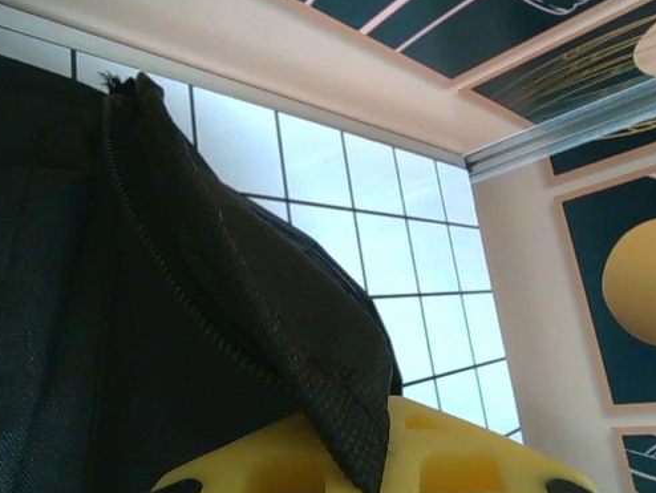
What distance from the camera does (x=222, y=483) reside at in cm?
6.6

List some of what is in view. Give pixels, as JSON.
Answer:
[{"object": "bag", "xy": [270, 308]}]

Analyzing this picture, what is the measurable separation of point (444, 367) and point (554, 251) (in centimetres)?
29.6

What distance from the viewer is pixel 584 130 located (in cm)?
75.8

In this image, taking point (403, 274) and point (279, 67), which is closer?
point (279, 67)

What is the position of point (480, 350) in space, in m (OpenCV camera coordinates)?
(0.211, 0.143, 0.720)

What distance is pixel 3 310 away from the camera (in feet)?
1.04

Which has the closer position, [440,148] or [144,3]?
[144,3]

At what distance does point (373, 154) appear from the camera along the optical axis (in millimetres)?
653

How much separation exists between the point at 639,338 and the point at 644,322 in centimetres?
2.4

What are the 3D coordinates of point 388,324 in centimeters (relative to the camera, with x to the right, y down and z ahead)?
(6.9, 8.8, 59.3)

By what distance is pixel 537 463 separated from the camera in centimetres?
6.8

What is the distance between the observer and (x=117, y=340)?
33.8 centimetres

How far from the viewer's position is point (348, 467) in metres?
0.07

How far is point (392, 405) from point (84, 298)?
30.9 cm

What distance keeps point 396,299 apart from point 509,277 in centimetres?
32.1

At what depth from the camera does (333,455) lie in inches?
2.79

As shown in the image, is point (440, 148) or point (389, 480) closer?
point (389, 480)
